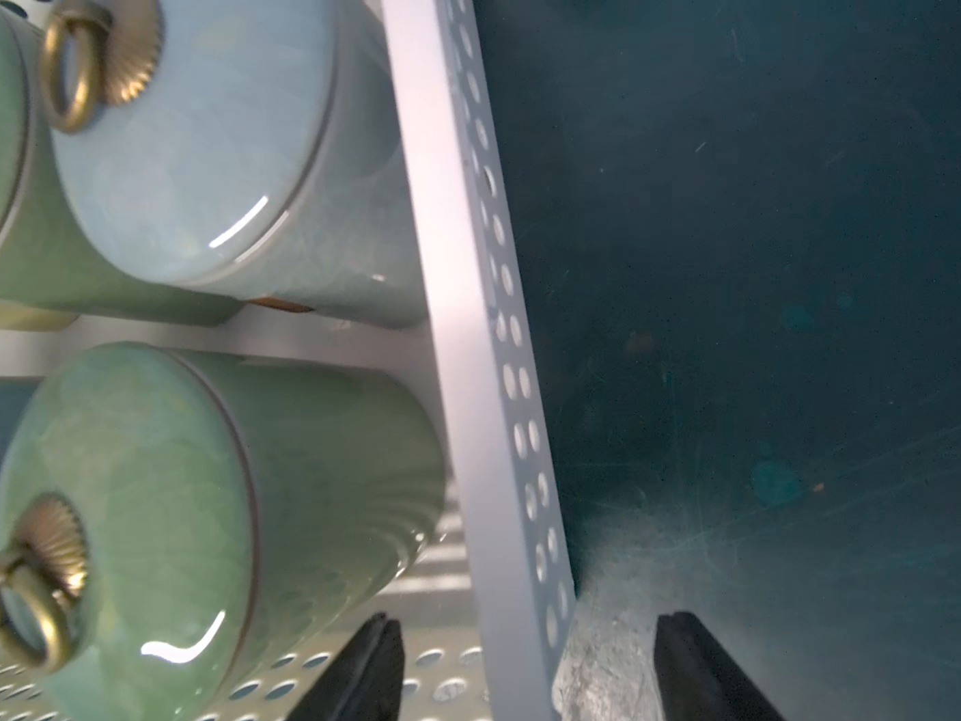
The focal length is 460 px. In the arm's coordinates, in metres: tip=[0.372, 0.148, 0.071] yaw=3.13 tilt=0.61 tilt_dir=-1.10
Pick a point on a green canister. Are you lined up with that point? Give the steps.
Green canister: pixel (220, 493)
Going straight down, the gripper lands at: (542, 657)
Error right in the image ≈ -0.065 m
Error up in the image ≈ 0.031 m
Image right, in the arm's axes = (cos(yaw), sin(yaw)) = (cos(3.13), sin(3.13)) = (-1.000, 0.012)
Image up, in the arm's axes = (-sin(yaw), cos(yaw)) = (-0.012, -1.000)
Move = error right · image right + error up · image up = -0.065 · (-1.000, 0.012) + 0.031 · (-0.012, -1.000) = (0.065, -0.032) m
New position = tip + move = (0.372, 0.148) + (0.065, -0.032) = (0.437, 0.116) m
Distance to move = √(0.065² + (-0.032)²) = 0.072 m
Lined up (within 0.02 m)? 0.072 ≥ 0.02, so no
